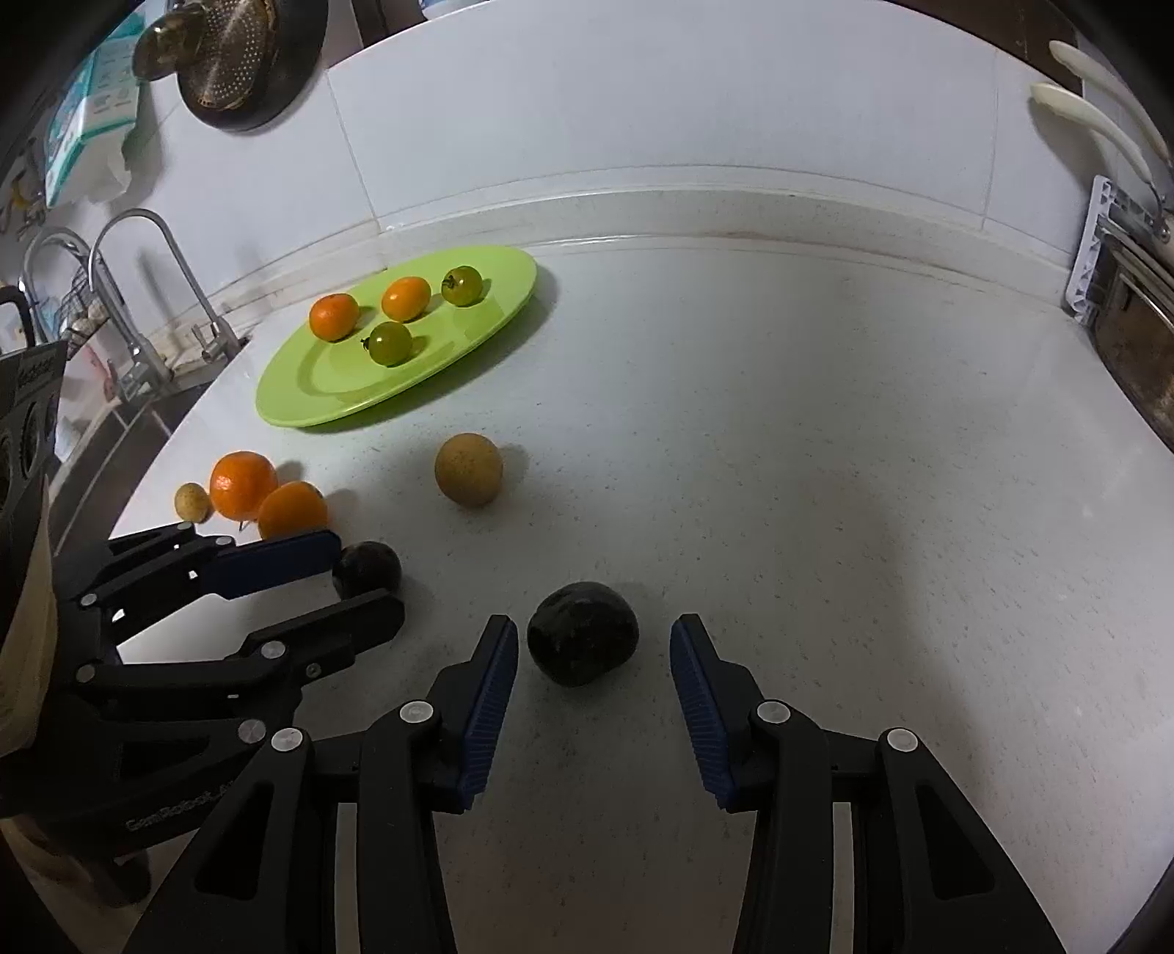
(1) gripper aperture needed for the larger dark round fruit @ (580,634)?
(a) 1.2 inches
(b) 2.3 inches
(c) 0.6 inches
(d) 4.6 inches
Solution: (a) 1.2 inches
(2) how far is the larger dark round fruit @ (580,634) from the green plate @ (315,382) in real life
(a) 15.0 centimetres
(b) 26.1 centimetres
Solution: (b) 26.1 centimetres
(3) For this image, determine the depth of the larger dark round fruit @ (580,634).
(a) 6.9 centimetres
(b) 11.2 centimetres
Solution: (b) 11.2 centimetres
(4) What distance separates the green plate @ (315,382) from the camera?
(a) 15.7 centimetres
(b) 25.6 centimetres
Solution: (b) 25.6 centimetres
